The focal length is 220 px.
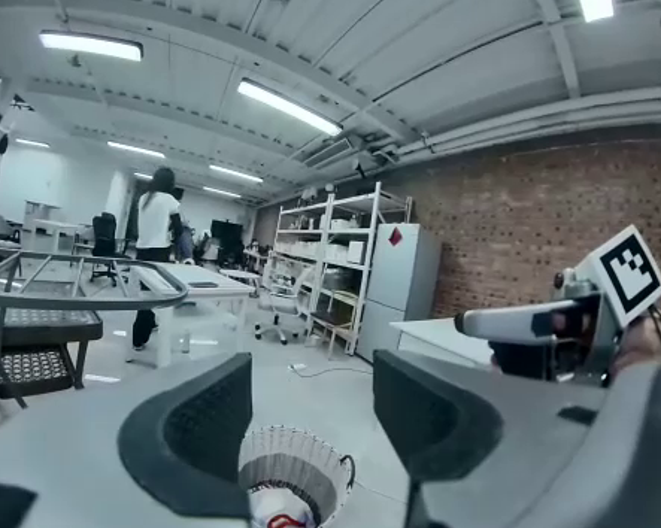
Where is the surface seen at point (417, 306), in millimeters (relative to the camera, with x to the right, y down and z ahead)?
(897, 449, 2272)

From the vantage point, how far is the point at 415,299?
2.225m

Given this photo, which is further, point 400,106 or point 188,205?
point 188,205

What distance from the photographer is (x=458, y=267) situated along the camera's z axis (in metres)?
2.323

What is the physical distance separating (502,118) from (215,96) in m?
3.398

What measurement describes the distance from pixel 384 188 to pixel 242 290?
2820mm

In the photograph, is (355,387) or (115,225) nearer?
(355,387)

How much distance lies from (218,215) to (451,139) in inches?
204.54

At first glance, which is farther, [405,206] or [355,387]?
[405,206]

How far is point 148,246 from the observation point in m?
1.525

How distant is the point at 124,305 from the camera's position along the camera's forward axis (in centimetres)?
32.9

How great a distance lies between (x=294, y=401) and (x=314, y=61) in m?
3.023

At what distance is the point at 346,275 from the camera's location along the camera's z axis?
3195 millimetres

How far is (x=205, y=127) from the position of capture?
2921 millimetres

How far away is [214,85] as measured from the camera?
2.111 meters

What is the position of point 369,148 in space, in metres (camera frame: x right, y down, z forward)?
(0.585, -1.675, 3.002)

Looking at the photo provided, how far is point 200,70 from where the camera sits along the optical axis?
181.2cm

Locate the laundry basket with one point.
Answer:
(296,470)
